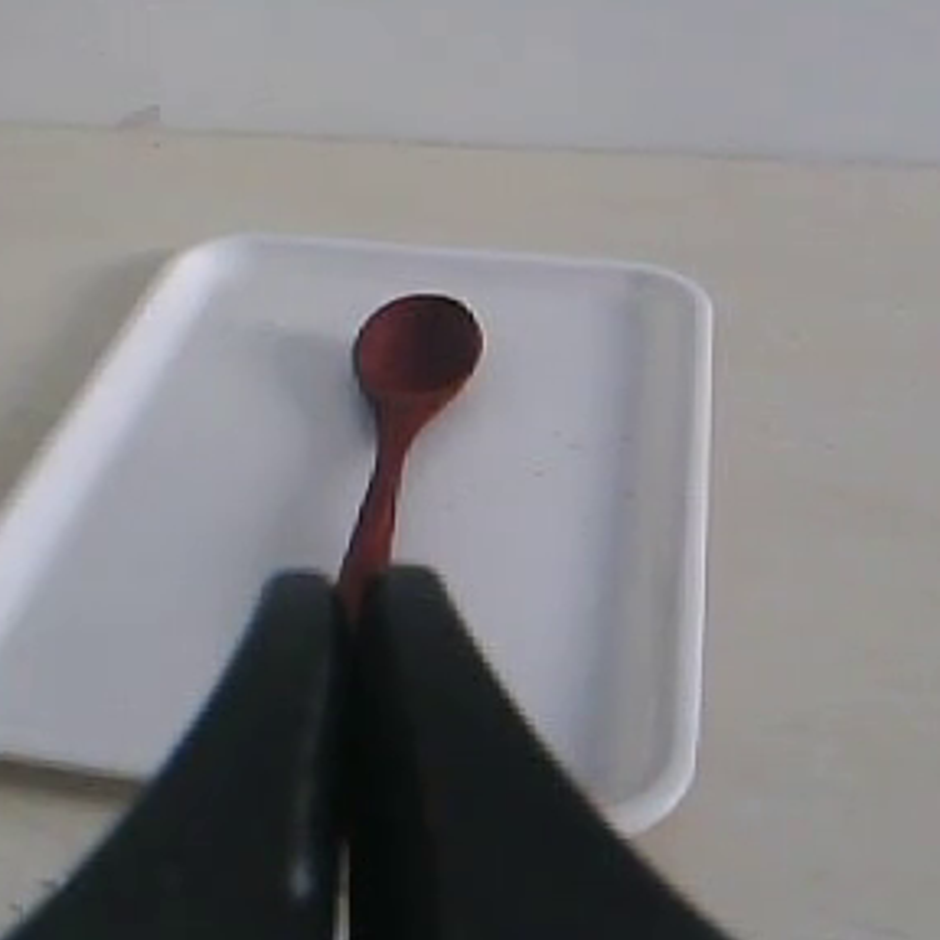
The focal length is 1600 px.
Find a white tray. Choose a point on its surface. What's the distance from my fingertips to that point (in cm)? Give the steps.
Where the fingertips would meet: at (353, 681), depth ≈ 12.0 cm
White tray: at (207, 468), depth ≈ 49.2 cm
Ahead = object depth − fingertip depth = 49.2 − 12.0 = 37.2 cm
Right of the fingertips ≈ -4.7 cm
Down from the fingertips ≈ 3.4 cm
Straight-line distance = √(ahead² + right² + down²) = √(37.2² + (-4.7)² + 3.4²) = 37.6 cm
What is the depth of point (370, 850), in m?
0.10
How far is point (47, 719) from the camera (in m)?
0.40
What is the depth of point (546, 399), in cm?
52.4
